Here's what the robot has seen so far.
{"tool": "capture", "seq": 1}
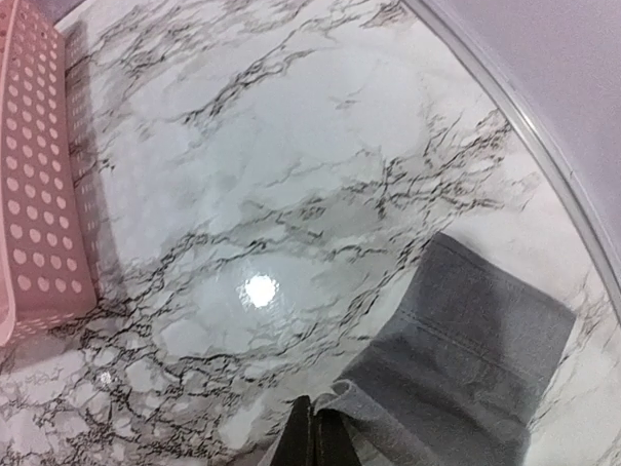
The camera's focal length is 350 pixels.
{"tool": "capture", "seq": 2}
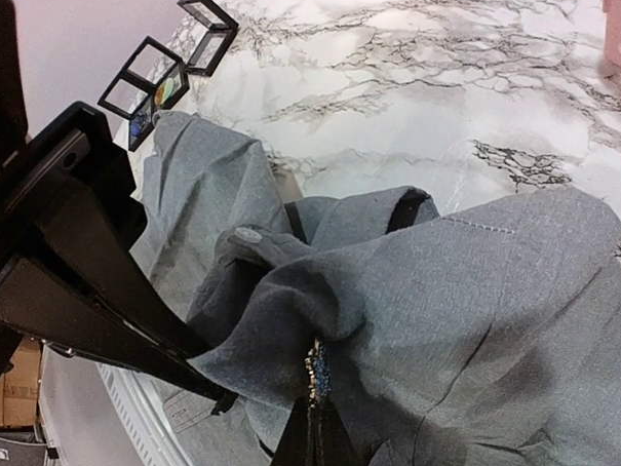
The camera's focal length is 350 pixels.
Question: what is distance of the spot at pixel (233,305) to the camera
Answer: In camera coordinates, the spot at pixel (233,305) has a depth of 0.123 m.

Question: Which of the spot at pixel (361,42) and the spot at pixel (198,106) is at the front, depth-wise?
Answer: Between the spot at pixel (361,42) and the spot at pixel (198,106), the one more in the foreground is the spot at pixel (361,42).

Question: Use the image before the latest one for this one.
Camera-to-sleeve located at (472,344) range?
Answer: The sleeve located at (472,344) sits 0.178 m from the camera.

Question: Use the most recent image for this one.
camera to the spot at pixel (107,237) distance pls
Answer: Measured from the camera, the spot at pixel (107,237) is 0.088 m away.

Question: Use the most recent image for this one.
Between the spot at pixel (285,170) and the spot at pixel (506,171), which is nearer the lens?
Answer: Comparing how far the spot at pixel (506,171) and the spot at pixel (285,170) are from the camera, the nearer is the spot at pixel (506,171).

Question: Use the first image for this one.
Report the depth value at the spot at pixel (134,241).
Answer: The z-distance from the camera to the spot at pixel (134,241) is 0.210 m.

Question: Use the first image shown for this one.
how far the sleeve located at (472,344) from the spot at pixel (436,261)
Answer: The sleeve located at (472,344) and the spot at pixel (436,261) sit about 0.053 m from each other.

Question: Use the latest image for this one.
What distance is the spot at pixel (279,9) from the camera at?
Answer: The spot at pixel (279,9) is at a depth of 0.359 m.

